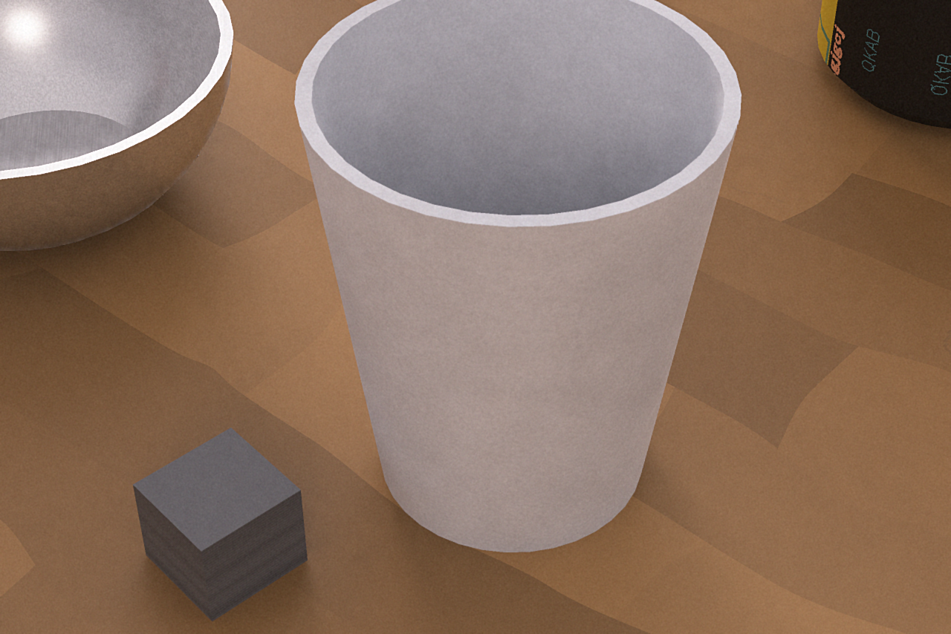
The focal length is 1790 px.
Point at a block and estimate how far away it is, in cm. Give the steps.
Pixel: (221, 523)
Edge pixels: (180, 456), (265, 587)
Apparent span = sqrt((265 - 180)**2 + (587 - 456)**2) = 156 px
Actual span ~ 3.1 cm
Depth = focal length * actual span / apparent span = 1790 * 3.1 / 156 = 35.6 cm
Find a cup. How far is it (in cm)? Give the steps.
Pixel: (515, 308)
Edge pixels: (336, 276), (695, 276)
Apparent span = 695 - 336 = 359 px
Actual span ~ 6.6 cm
Depth = focal length * actual span / apparent span = 1790 * 6.6 / 359 = 32.9 cm
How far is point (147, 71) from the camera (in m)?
0.465
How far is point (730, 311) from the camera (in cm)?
41.6
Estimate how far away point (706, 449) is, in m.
0.383
